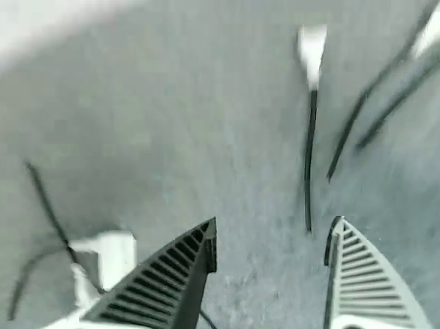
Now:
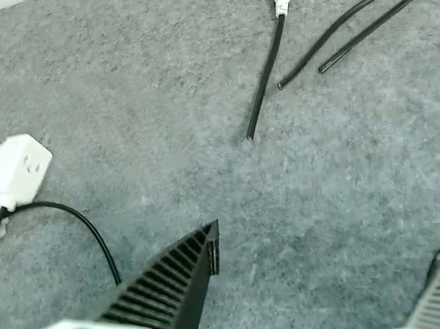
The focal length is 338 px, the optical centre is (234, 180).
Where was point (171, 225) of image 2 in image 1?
[252, 297]
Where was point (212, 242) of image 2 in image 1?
on the gripper
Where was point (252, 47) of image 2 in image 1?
[290, 121]
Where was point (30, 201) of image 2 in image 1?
hidden
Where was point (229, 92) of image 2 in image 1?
[277, 171]
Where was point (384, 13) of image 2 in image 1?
[411, 84]
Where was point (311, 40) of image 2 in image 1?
[345, 115]
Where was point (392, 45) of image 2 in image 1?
[419, 123]
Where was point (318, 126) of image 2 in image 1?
[360, 207]
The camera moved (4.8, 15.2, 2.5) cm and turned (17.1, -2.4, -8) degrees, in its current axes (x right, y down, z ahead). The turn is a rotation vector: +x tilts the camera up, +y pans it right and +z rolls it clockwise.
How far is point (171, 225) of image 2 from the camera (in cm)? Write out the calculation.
In image 1: (252, 297)
Lens distortion: small
Corrected for the turn = (252, 297) rotated by (-17.1, 2.4, 8) degrees = (243, 430)
Parallax in y = 430 − 225 = 205 px
Pixels from centre = 430 − 180 = 250 px
Depth = (focal length × move down − pixels from centre × move ahead) ÷ parallax = (338 × 15.2 − 250 × 2.5) ÷ 205 = (5137.6 − 625) ÷ 205 = 4512.6 ÷ 205 = 22.0 cm
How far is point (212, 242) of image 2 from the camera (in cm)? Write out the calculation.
In image 1: it moves with the camera, so can't triangulate
Estimated depth ≈ 11.8 cm
